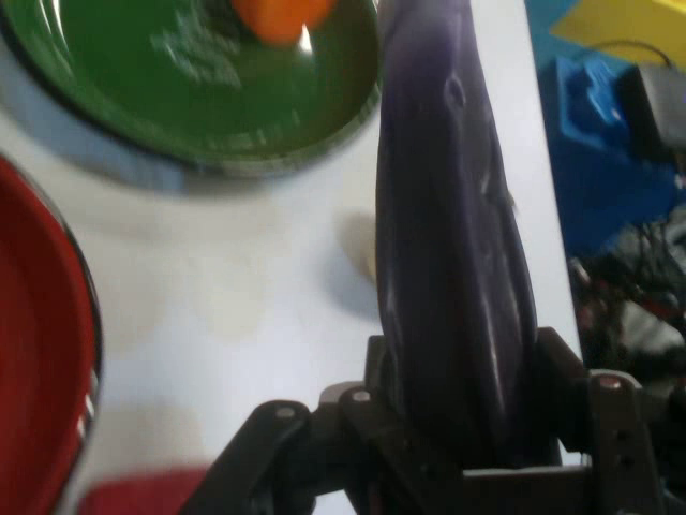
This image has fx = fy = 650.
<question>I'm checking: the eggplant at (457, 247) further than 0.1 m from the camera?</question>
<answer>Yes.</answer>
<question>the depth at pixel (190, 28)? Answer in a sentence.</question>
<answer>From the viewpoint of this photo, pixel (190, 28) is 0.383 m away.</answer>
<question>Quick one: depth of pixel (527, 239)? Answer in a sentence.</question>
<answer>The distance between the camera and pixel (527, 239) comes out to 0.453 m.</answer>
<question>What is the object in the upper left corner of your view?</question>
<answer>A green bowl</answer>
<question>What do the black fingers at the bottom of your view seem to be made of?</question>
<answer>Black plastic</answer>
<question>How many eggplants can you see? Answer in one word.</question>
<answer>One</answer>
